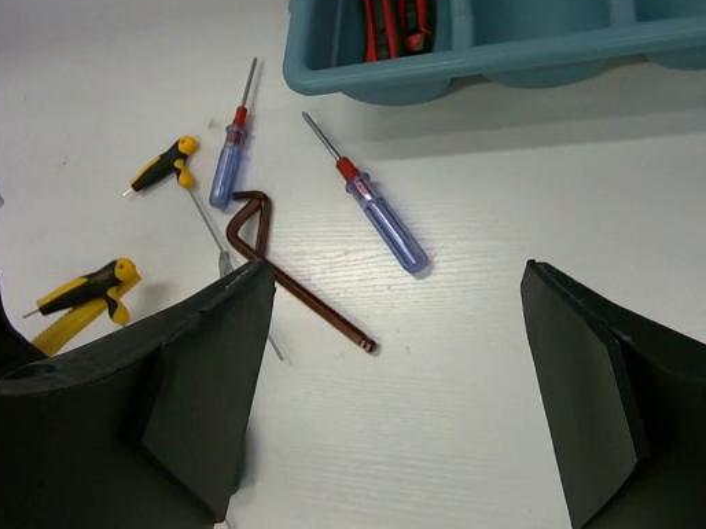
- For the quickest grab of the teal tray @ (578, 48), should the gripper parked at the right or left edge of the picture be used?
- Right
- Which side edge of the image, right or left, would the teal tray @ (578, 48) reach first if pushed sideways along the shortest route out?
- Right
